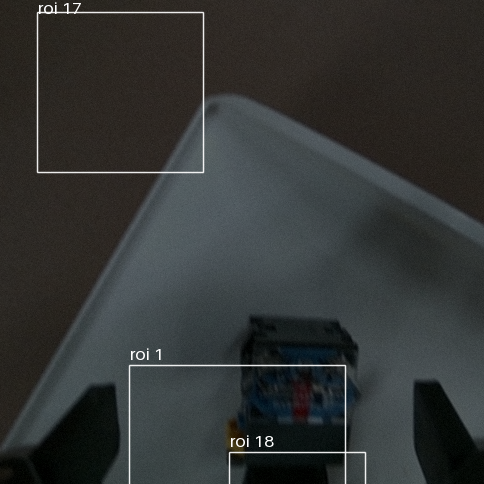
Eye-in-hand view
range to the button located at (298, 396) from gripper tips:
18 mm
